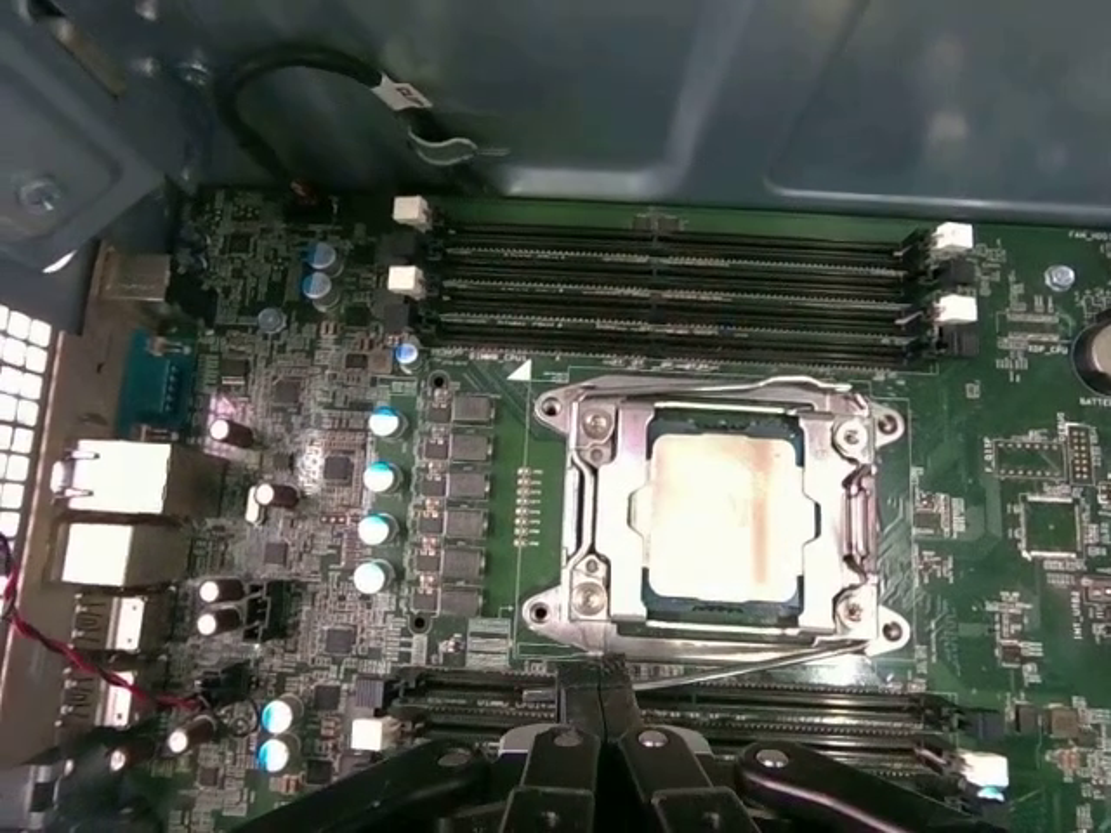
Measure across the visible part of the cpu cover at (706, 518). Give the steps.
Actual span ≈ 8.3 cm
Endpoints: (565, 518), (875, 518)
Span in pixels = 875 - 565 = 310 px
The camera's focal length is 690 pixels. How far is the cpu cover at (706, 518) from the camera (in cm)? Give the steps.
Distance from the camera = focal length · actual span / span in pixels = 690 · 8.3 / 310 = 18.5 cm
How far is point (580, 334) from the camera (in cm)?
19.3
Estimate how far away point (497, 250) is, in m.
0.200
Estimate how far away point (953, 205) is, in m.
0.196
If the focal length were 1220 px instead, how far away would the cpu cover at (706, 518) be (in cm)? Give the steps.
Distance from the camera = focal length · actual span / span in pixels = 1220 · 8.3 / 310 = 32.7 cm
